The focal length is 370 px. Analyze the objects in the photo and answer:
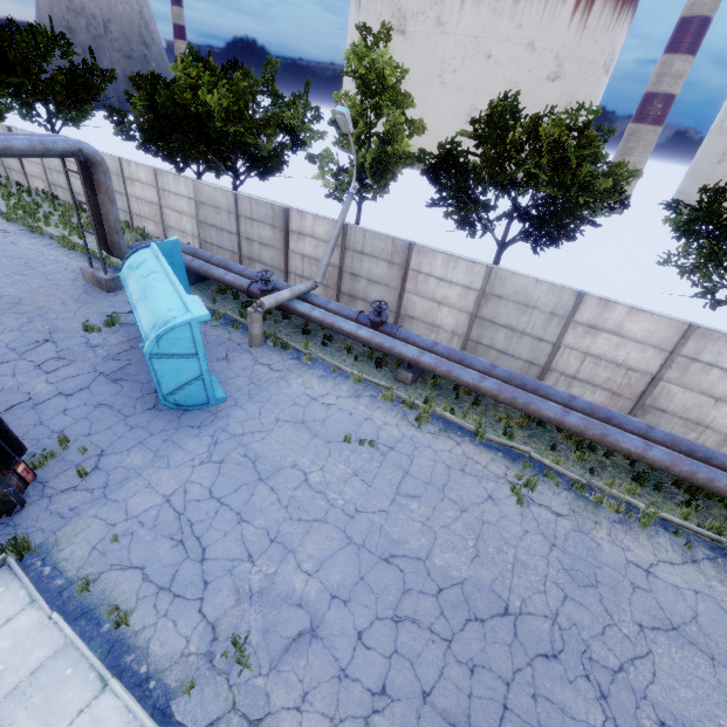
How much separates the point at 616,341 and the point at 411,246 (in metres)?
7.33

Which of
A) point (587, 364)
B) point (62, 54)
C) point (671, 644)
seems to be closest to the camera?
point (671, 644)

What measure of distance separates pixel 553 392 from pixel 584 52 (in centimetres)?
8141

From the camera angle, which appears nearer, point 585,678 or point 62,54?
point 585,678

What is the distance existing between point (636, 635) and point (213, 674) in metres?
7.50

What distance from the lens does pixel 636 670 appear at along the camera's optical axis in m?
6.52

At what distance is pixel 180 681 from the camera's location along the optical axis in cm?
553

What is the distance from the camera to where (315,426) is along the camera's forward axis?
1040 cm

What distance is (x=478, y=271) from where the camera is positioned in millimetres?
12841

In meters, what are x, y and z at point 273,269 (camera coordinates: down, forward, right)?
(-4.40, 17.63, -4.26)

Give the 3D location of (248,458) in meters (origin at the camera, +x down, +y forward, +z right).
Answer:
(2.34, 9.17, -2.83)

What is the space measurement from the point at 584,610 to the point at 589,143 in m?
14.1

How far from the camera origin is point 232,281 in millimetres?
14988

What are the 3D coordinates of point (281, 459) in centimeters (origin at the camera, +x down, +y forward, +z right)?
(239, 927, -204)

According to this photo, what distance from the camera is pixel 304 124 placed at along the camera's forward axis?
20465 mm

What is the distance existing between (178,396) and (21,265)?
12.9 meters

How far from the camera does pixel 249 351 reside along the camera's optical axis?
13030mm

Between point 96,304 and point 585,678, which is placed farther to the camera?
point 96,304

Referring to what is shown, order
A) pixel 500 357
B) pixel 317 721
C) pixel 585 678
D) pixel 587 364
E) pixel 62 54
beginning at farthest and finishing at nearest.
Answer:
pixel 62 54 → pixel 500 357 → pixel 587 364 → pixel 585 678 → pixel 317 721

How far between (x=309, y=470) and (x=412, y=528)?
2.76m

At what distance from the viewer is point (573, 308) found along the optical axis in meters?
11.8

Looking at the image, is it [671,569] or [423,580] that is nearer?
[423,580]

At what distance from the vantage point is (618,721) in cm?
588
